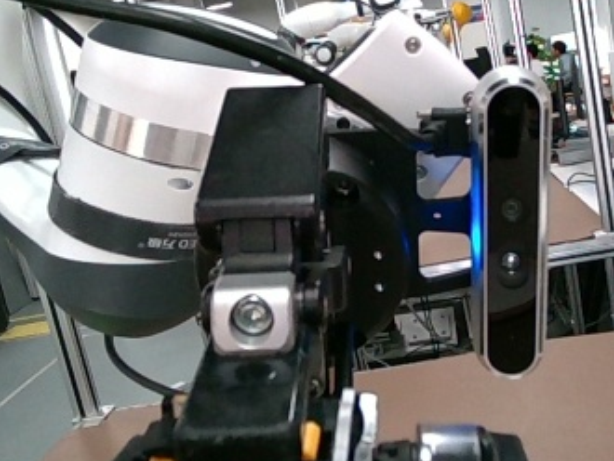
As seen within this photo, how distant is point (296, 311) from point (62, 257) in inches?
7.96

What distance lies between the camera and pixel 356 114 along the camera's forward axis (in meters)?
0.215

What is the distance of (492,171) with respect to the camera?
8.03 inches

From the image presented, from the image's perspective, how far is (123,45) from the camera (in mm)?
281

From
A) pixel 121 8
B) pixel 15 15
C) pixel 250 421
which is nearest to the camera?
pixel 250 421

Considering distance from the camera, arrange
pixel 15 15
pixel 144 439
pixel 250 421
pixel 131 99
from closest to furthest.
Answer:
pixel 250 421 → pixel 144 439 → pixel 131 99 → pixel 15 15

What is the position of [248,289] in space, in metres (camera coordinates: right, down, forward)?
(-0.011, 0.011, 0.139)

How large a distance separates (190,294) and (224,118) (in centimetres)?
14.0

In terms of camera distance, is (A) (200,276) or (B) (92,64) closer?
(A) (200,276)

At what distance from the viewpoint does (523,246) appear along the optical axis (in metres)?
0.207

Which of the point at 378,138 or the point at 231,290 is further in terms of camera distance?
the point at 378,138

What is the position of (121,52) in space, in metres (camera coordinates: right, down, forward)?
(-0.070, -0.068, 0.281)

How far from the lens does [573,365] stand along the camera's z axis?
1175 mm

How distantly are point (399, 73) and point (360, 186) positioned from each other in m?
0.043

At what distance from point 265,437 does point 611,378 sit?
1110 mm

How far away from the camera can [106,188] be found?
29.8cm

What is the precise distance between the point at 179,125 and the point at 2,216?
135mm

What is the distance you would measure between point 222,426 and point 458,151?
0.403ft

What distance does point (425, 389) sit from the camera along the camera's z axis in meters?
1.226

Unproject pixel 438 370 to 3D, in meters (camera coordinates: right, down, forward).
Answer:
(0.237, 0.252, 1.288)

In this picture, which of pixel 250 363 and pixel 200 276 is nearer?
pixel 250 363

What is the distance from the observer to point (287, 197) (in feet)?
0.484

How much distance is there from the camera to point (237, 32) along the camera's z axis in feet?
0.778
